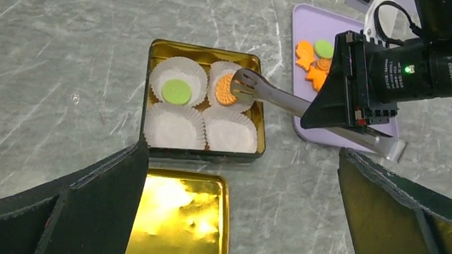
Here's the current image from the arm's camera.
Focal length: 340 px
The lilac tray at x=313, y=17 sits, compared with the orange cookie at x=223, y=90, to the right in the photo.
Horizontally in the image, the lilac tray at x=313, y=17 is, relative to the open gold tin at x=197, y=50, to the right.
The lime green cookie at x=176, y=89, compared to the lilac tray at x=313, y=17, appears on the left side in the image.
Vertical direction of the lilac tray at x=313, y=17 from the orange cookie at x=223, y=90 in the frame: up
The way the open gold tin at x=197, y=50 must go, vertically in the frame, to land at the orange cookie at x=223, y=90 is down.
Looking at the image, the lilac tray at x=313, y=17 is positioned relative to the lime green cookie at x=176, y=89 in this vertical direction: up.
